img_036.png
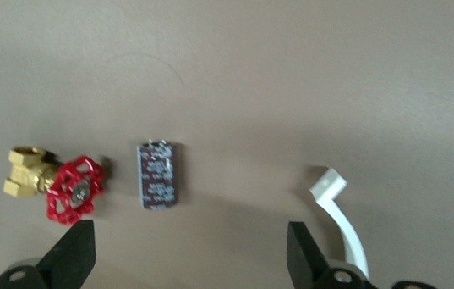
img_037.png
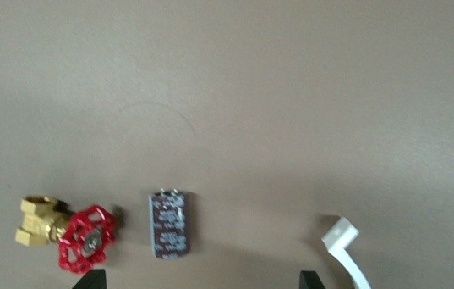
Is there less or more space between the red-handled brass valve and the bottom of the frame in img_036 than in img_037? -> more
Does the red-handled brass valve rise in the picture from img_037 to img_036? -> yes
